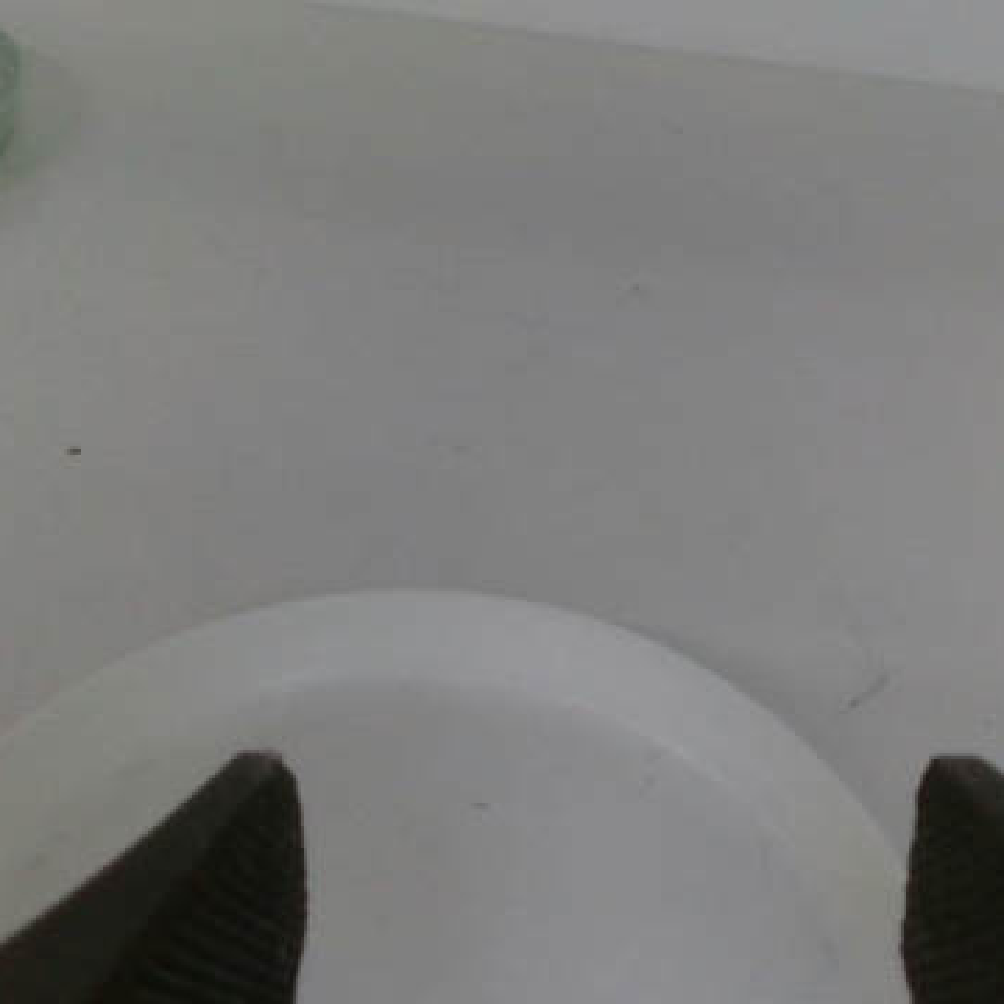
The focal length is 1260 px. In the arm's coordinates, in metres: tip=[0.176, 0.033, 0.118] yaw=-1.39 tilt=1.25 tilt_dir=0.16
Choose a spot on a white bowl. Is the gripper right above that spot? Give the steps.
White bowl: pixel (411, 810)
Going straight down, the gripper lands: below the picture
Offset right in the picture ≈ -0.026 m
Offset up in the picture ≈ 0.083 m
Picture right, in the arm's axes = (cos(yaw), sin(yaw)) = (cos(-1.39), sin(-1.39)) = (0.180, -0.984)
Picture up, in the arm's axes = (-sin(yaw), cos(yaw)) = (0.984, 0.180)
Move = offset right * picture right + offset up * picture up = -0.026 * (0.180, -0.984) + 0.083 * (0.984, 0.180) = (0.077, 0.041) m
New position = tip + move = (0.176, 0.033) + (0.077, 0.041) = (0.253, 0.074) m
Length of the move = sqrt(0.077^2 + 0.041^2) = 0.087 m
Lined up (within 0.02 m)? 0.087 >= 0.02, so no
